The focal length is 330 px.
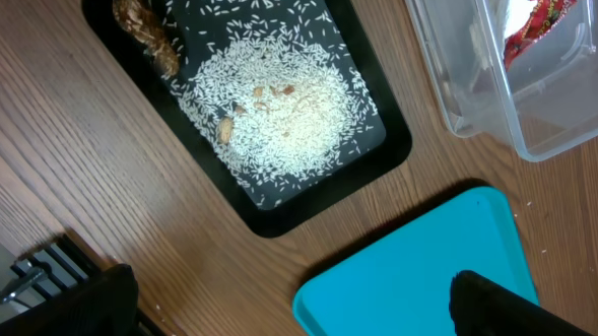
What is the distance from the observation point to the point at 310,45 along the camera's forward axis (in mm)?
308

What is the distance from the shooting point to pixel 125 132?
0.31 meters

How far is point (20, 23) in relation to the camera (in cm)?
26.5

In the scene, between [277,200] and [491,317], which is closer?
[491,317]

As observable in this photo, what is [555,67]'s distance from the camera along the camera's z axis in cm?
36.2

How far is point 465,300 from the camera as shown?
0.09 metres

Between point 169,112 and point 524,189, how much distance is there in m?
0.44

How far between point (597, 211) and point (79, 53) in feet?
2.16

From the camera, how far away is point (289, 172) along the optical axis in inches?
14.01

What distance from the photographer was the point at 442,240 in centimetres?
43.2

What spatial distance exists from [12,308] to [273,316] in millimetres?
286

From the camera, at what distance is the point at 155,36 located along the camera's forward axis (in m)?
0.27

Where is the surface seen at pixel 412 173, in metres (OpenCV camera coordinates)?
(0.133, 0.006, 0.387)

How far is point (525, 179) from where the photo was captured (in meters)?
0.42

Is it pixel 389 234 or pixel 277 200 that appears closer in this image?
pixel 277 200

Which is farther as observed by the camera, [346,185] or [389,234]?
[389,234]

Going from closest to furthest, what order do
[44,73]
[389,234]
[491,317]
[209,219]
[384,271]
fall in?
[491,317], [44,73], [209,219], [389,234], [384,271]

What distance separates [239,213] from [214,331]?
18.7 centimetres

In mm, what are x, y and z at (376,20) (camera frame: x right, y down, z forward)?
(74, -140, 313)

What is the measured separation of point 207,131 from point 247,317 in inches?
9.96

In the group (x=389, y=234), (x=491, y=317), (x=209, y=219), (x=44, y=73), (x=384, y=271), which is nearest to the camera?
(x=491, y=317)

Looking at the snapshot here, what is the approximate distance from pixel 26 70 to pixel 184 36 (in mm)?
137

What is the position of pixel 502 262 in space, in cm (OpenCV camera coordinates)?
(28.9, 13.5, 46.9)
